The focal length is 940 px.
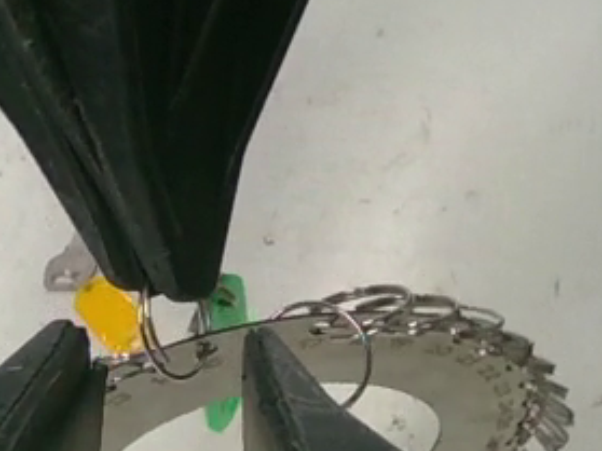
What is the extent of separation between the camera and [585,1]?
46.9 centimetres

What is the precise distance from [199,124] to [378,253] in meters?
0.25

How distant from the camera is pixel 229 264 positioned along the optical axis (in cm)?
40.9

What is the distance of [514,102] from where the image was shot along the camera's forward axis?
1.434ft

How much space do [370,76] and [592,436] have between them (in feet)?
0.69

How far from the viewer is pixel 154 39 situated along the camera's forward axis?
0.14m

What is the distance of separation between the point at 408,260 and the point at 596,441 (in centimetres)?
10.3

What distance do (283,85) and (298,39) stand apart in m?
0.03

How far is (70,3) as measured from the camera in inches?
4.92

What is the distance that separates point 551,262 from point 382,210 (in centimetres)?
7.3

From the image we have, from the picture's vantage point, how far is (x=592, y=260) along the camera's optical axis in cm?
37.5

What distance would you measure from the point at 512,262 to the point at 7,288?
0.23m

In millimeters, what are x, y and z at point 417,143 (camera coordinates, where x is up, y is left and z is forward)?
(37, -51, 432)

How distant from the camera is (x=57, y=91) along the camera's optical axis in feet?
0.45

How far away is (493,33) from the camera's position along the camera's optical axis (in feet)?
1.54

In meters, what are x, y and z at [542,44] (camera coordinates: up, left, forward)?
(0.085, -0.113, 0.457)

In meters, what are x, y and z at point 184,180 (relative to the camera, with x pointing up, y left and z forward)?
(0.007, 0.020, 0.154)

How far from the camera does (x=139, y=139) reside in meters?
0.14
